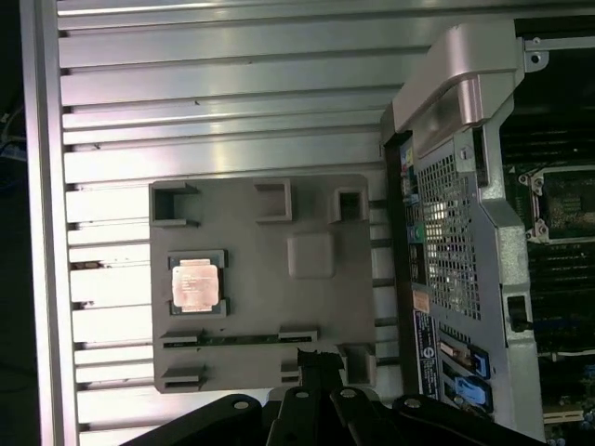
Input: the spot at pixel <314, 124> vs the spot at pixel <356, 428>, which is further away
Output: The spot at pixel <314, 124> is more distant.
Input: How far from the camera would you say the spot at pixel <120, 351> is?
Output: Depth: 36.4 cm.
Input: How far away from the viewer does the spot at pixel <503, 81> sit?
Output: Somewhere near 21.1 cm.
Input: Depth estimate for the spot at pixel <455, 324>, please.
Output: Close to 26.6 cm.
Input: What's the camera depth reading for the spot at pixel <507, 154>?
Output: Maybe 35.9 cm.
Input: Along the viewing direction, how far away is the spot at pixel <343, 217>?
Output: Close to 35.8 cm.
